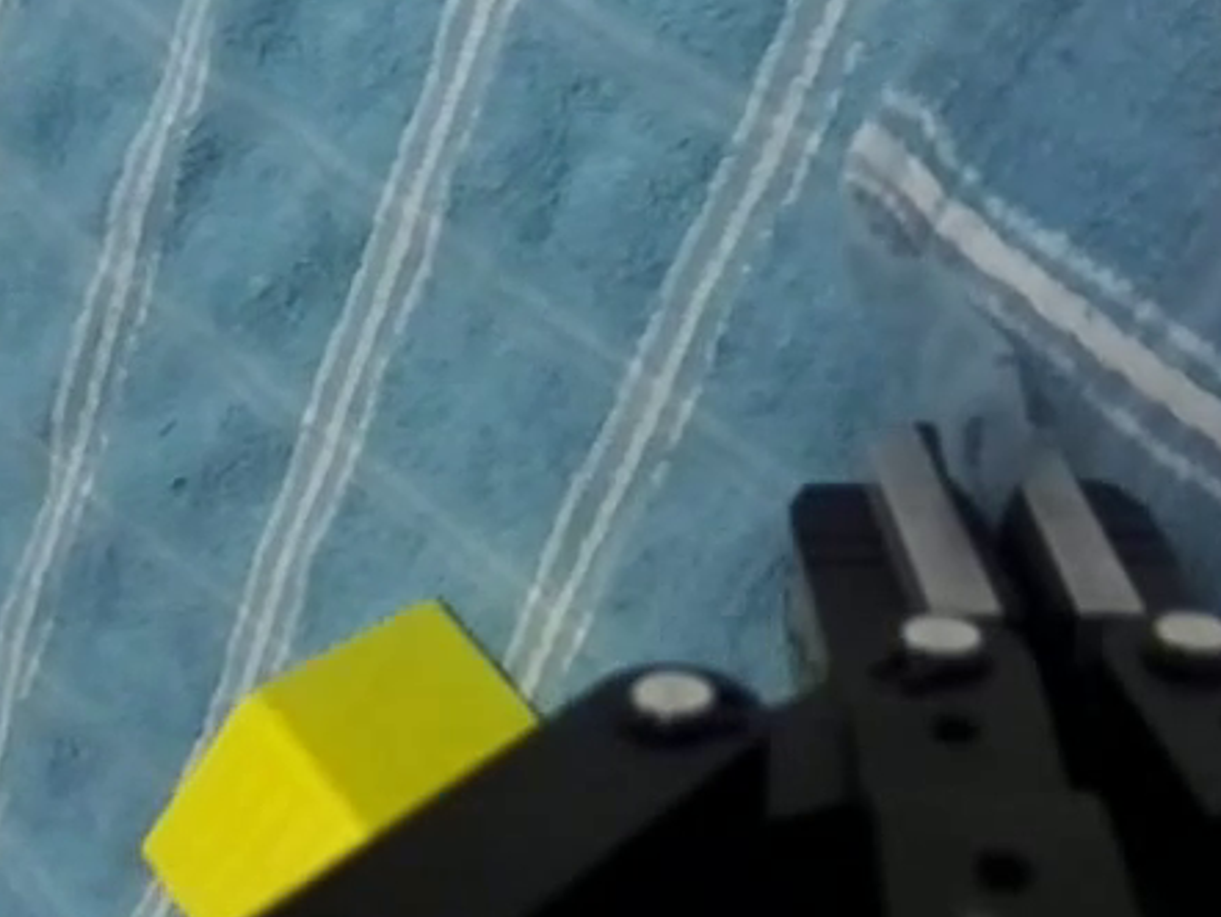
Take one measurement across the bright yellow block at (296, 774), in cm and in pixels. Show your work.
Actual size ≈ 6.7 cm
Edge pixels: (155, 870), (478, 652)
Size in the image = √((478 − 155)² + (870 − 652)²) = 390 px
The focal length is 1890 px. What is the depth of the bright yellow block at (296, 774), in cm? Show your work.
Distance = focal length × actual size / size in the image = 1890 × 6.7 / 390 = 32.5 cm
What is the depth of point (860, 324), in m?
0.280
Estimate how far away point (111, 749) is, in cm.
41.2
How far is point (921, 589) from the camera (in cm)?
13.2
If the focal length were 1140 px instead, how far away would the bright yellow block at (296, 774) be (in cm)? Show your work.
Distance = focal length × actual size / size in the image = 1140 × 6.7 / 390 = 19.6 cm
